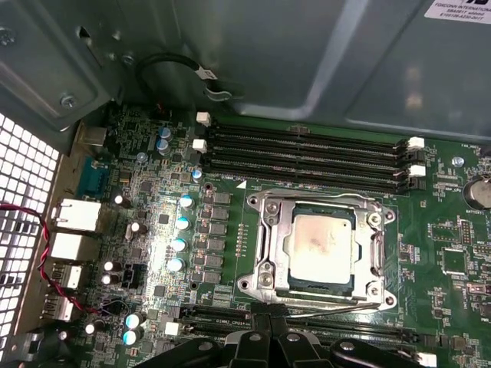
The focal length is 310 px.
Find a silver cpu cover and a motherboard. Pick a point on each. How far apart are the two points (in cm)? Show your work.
Silver cpu cover: at (319, 248), depth ≈ 19.5 cm
Motherboard: at (229, 218), depth ≈ 20.5 cm
Difference across the image ≈ 6.1 cm
Depth difference = 20.5 - 19.5 = 1.0 cm
Straight-line distance = √(difference across the image² + depth difference²) = √(6.1² + 1.0²) = 6.2 cm
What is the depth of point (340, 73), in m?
0.170
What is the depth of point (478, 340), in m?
0.191
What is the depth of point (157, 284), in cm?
19.4
